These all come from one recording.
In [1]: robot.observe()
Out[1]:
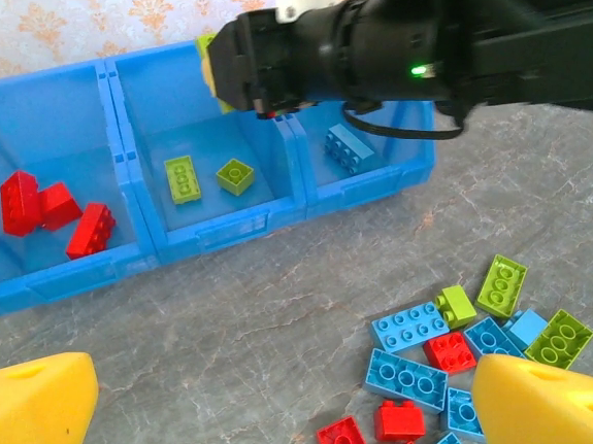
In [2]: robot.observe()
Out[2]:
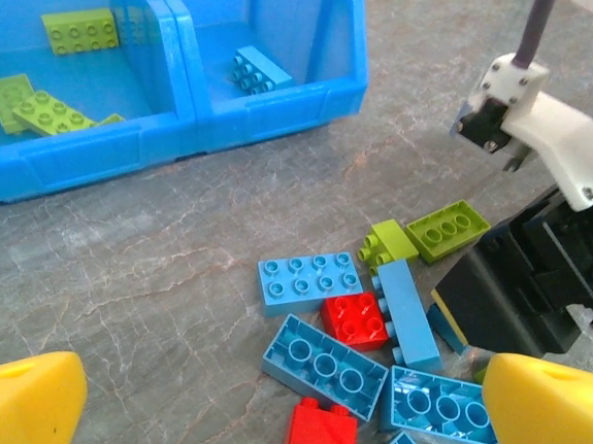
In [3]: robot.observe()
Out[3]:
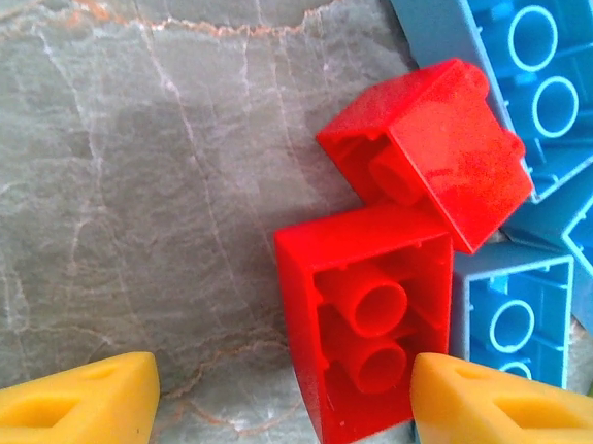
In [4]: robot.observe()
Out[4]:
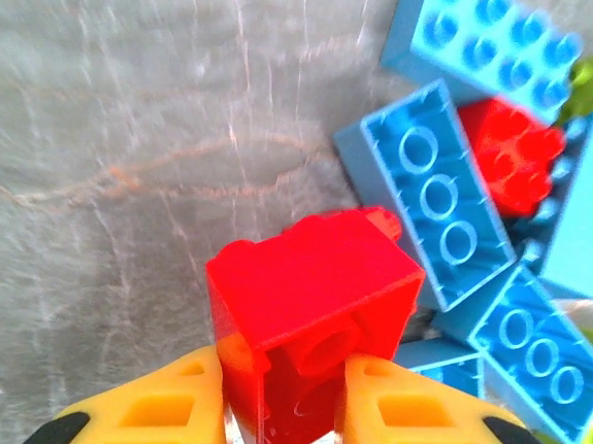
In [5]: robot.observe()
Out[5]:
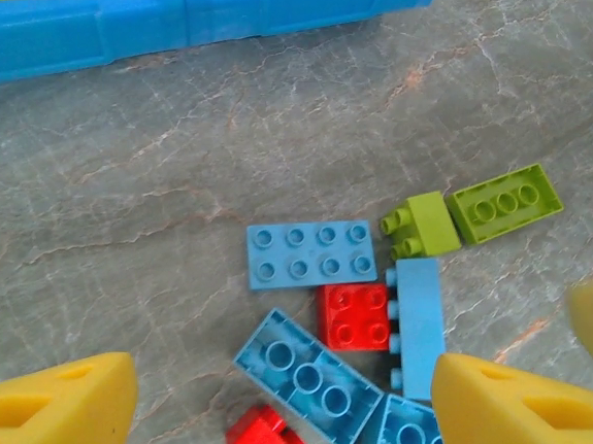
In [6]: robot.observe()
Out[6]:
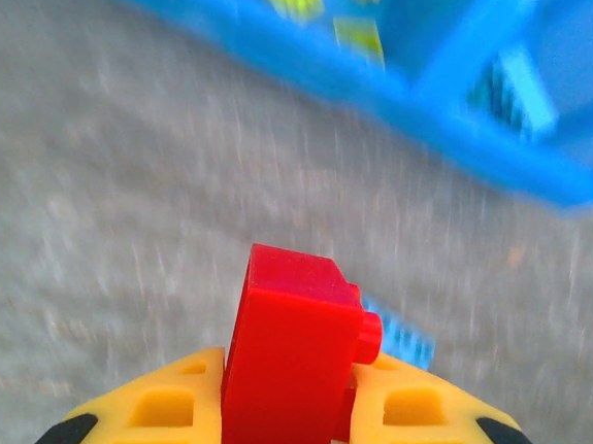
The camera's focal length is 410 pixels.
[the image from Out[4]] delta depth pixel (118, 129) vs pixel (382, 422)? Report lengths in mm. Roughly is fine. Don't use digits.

Fifty-two millimetres

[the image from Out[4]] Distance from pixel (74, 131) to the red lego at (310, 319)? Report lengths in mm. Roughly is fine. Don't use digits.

Ninety-one millimetres

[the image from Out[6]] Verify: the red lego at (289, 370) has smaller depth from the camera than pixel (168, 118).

Yes

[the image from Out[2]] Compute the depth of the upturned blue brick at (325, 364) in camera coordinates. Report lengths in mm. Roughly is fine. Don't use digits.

Two hundred twenty-nine millimetres

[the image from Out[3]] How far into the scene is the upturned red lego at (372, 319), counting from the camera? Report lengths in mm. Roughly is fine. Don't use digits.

Eighty-two millimetres

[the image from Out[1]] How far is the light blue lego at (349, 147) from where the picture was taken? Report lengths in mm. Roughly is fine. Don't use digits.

Four hundred eighty-five millimetres

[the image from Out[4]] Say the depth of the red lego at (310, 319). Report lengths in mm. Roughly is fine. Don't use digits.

Fifty-nine millimetres

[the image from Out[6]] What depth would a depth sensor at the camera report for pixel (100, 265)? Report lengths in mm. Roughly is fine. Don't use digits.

Two hundred millimetres

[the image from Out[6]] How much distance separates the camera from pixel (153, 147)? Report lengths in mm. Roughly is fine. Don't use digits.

Two hundred twenty-two millimetres

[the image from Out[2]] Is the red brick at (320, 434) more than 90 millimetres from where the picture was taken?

Yes

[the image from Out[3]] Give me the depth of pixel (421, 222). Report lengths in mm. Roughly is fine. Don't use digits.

Eighty-one millimetres

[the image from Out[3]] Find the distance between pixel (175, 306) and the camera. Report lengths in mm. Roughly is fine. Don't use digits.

Ninety-three millimetres

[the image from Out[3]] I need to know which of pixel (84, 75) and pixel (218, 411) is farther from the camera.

Pixel (218, 411)

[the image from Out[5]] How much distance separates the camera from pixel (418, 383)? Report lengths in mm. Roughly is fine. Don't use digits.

One hundred eighty-three millimetres

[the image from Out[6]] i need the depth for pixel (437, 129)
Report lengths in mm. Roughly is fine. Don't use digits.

Two hundred forty-six millimetres

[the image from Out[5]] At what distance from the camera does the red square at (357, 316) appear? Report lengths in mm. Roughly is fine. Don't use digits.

One hundred ninety-eight millimetres

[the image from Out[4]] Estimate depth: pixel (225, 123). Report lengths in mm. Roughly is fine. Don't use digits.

One hundred twenty-five millimetres

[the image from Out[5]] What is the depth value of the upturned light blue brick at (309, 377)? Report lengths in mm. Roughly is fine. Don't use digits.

One hundred eighty-six millimetres

